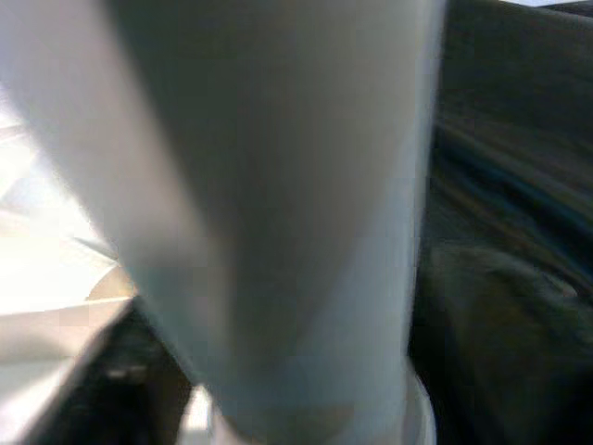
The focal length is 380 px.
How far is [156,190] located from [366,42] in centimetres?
3.5

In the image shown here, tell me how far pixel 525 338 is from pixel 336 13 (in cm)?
5.9

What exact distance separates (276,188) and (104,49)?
1.06 inches

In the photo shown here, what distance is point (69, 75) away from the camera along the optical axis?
4.8 centimetres

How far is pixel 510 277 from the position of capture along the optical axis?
71 millimetres

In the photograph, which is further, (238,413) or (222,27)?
(238,413)

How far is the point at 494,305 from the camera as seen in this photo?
6.9cm

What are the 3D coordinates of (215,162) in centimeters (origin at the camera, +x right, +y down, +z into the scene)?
(-1.1, -0.7, 5.0)

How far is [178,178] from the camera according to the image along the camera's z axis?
5.2 centimetres

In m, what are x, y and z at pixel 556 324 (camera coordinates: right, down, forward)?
(0.042, 0.017, 0.061)

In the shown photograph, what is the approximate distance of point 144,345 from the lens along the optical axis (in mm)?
64

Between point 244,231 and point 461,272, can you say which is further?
point 461,272

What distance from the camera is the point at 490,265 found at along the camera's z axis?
7.5cm

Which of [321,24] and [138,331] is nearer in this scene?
[321,24]

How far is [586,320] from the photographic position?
0.06m

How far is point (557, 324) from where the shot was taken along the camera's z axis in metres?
0.06

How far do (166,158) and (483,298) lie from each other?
61 mm

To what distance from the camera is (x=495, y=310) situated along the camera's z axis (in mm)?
68

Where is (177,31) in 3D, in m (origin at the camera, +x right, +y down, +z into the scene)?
(-0.014, -0.021, 0.043)

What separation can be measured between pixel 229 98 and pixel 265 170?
0.01 meters
